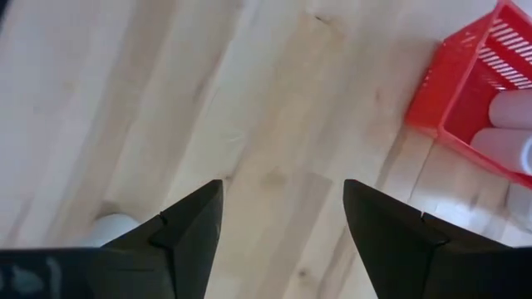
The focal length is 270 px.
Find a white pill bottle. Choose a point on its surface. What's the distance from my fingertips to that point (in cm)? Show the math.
Where the fingertips would meet: at (291, 195), depth ≈ 10.9 cm
White pill bottle: at (112, 228), depth ≈ 19.3 cm
Forward = object depth − fingertip depth = 19.3 − 10.9 = 8.4 cm
Right of the fingertips ≈ -12.0 cm
Down from the fingertips ≈ 3.9 cm
Straight-line distance = √(forward² + right² + down²) = √(8.4² + (-12.0)² + 3.9²) = 15.2 cm
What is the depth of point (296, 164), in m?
0.24
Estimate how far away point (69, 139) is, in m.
0.20
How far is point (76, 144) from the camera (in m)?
0.20
